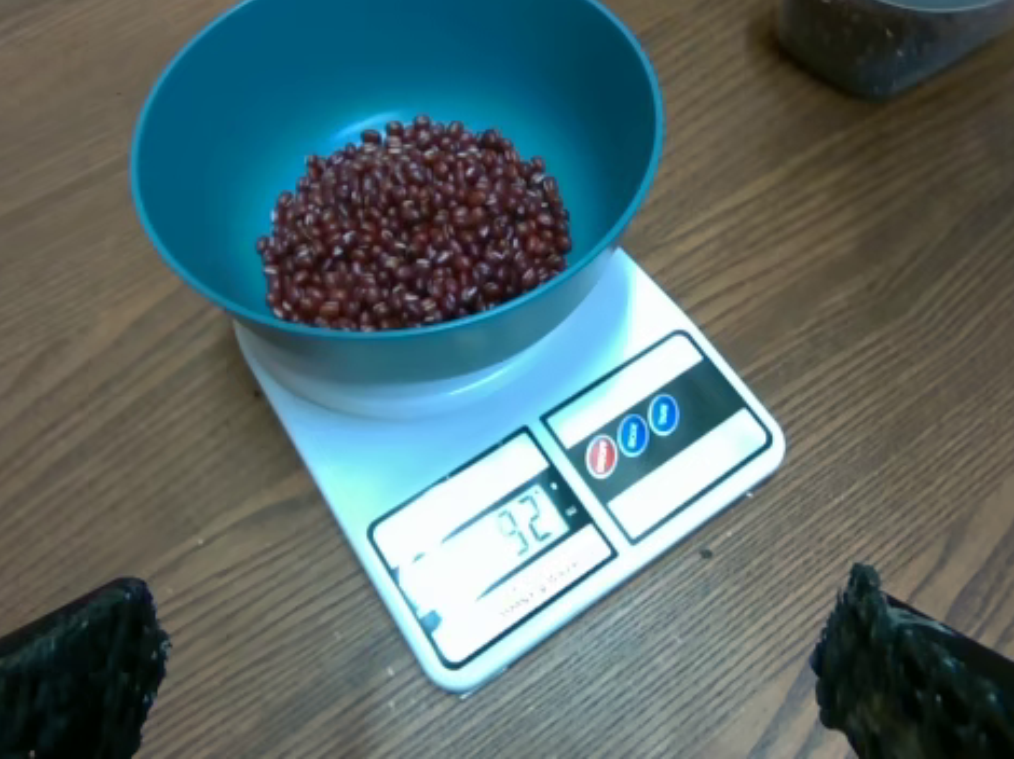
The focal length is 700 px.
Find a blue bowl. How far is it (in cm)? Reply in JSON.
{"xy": [326, 59], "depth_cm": 27.6}
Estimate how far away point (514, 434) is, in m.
0.255
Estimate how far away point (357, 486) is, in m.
0.247
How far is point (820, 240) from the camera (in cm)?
31.9
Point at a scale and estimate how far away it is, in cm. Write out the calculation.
Location: (518, 477)
Opposite edges: (338, 516), (682, 314)
Apparent span = sqrt((682 - 338)**2 + (516 - 314)**2) = 399 px
Actual span ~ 15.0 cm
Distance = focal length * actual span / apparent span = 700 * 15.0 / 399 = 26.3 cm
